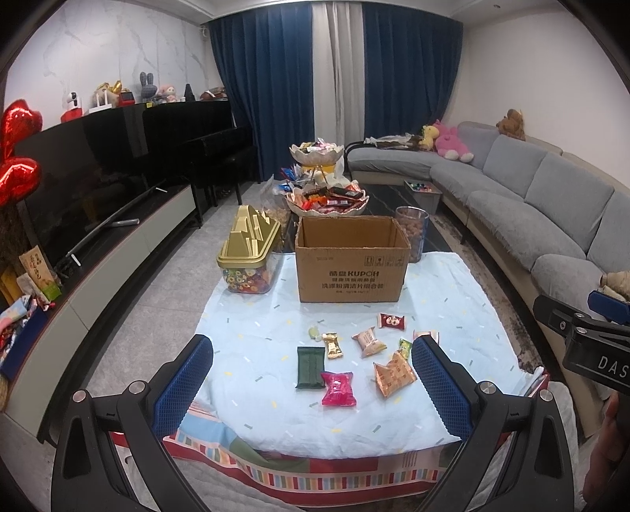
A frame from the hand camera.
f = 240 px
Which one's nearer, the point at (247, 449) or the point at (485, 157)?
The point at (247, 449).

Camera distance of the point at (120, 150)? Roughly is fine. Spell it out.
One hundred nine centimetres.

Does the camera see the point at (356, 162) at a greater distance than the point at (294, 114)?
No.

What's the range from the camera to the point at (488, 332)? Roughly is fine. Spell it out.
Forty-three centimetres.

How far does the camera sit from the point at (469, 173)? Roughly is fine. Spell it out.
One hundred fifty-eight centimetres.

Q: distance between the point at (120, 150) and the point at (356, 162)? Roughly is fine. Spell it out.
One hundred ninety centimetres.

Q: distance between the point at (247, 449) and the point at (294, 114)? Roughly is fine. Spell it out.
Two hundred eighty-eight centimetres.

